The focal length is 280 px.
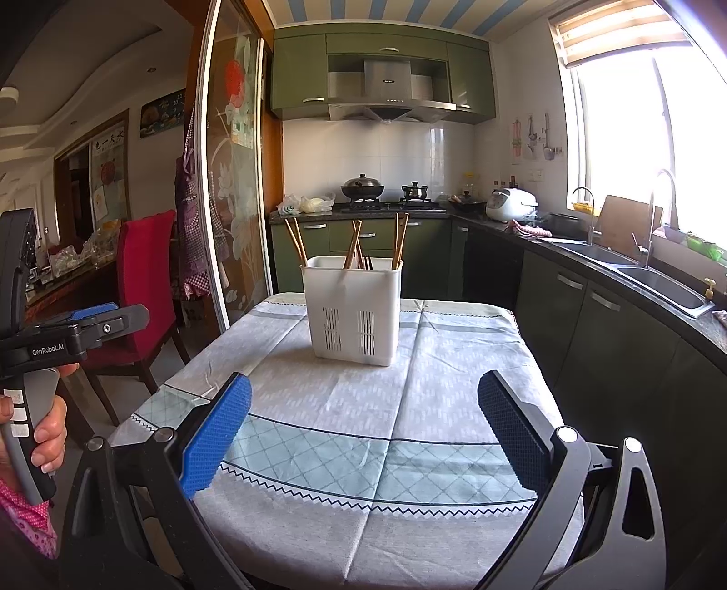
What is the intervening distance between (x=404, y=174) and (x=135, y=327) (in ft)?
7.98

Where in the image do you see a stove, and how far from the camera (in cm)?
[391, 204], 204.0 cm

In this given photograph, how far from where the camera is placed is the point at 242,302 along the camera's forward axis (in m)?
1.36

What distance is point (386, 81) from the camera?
1652 mm

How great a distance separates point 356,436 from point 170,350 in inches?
77.88

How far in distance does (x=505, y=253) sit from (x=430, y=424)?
1.15 meters

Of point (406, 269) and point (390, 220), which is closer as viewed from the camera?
point (390, 220)

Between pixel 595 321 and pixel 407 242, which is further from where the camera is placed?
pixel 407 242

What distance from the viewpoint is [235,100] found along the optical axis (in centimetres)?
105.9

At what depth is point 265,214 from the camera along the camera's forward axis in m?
1.76

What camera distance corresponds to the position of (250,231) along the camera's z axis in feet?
4.95

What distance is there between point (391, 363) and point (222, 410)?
367 millimetres

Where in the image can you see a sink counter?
(654,277)

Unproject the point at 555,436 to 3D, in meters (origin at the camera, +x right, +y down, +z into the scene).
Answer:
(0.060, 0.042, 0.063)

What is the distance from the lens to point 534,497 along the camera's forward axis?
19.4 cm

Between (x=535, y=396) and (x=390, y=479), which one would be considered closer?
(x=390, y=479)

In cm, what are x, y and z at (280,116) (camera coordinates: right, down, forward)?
(-65.8, -148.4, 185.3)

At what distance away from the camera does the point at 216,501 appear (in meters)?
0.20

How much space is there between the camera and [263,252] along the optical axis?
5.788ft
